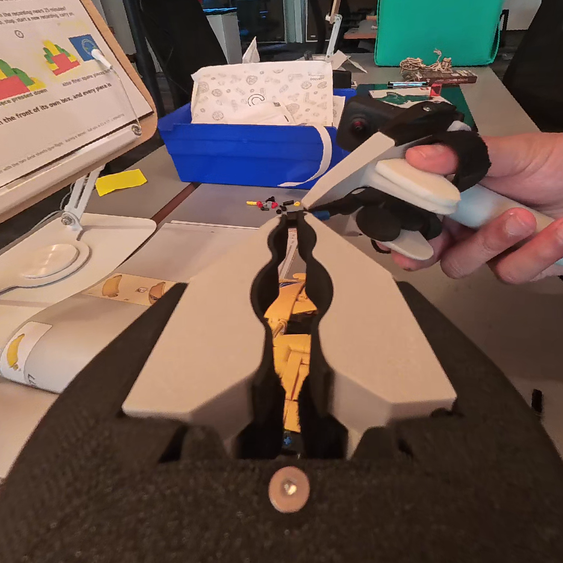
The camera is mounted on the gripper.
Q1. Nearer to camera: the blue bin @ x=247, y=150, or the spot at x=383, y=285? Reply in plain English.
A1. Comparing the blue bin @ x=247, y=150 and the spot at x=383, y=285, the smaller distance from the camera belongs to the spot at x=383, y=285.

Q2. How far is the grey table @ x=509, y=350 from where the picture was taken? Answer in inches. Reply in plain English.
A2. The camera sees the grey table @ x=509, y=350 at a depth of 11.2 inches.

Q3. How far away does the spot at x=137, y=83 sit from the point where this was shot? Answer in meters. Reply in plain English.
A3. The depth of the spot at x=137, y=83 is 0.404 meters.

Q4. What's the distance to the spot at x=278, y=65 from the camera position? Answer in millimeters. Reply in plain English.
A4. From where the picture was taken, the spot at x=278, y=65 is about 563 millimeters away.

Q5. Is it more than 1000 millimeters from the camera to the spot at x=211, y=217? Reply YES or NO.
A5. NO.

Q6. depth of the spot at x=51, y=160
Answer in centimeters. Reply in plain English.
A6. In this image, the depth of the spot at x=51, y=160 is roughly 31.0 centimeters.

